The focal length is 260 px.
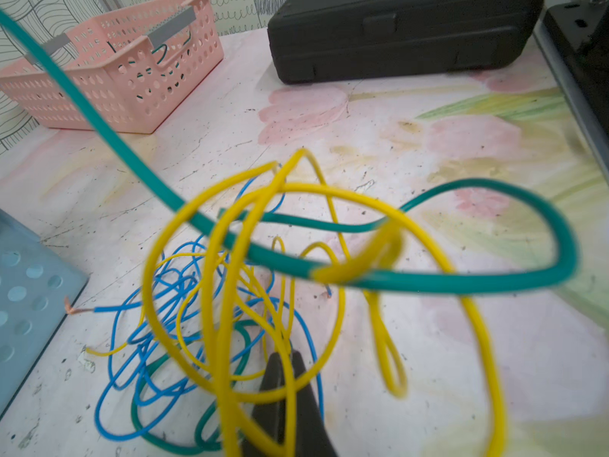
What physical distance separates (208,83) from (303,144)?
22.1 cm

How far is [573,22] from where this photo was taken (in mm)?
238

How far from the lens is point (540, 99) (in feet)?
0.688

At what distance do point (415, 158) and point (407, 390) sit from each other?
14.6 cm

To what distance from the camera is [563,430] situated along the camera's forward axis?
10.8 centimetres

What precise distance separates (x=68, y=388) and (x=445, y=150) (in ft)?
0.960

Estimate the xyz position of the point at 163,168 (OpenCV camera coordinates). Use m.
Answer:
(-0.150, -0.059, 0.258)

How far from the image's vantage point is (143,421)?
132 mm

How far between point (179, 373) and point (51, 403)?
8.3 centimetres

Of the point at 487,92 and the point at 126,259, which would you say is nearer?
the point at 126,259

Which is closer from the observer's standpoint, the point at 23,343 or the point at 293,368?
the point at 293,368

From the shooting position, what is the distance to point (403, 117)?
0.751ft

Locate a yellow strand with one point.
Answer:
[292, 400]

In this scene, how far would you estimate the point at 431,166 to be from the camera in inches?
7.60

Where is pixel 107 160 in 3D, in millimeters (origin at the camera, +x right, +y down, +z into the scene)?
(-238, -77, 290)

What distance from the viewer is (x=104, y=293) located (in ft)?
0.599

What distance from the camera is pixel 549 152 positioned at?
0.181 m

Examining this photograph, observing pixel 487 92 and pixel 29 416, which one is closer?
pixel 29 416
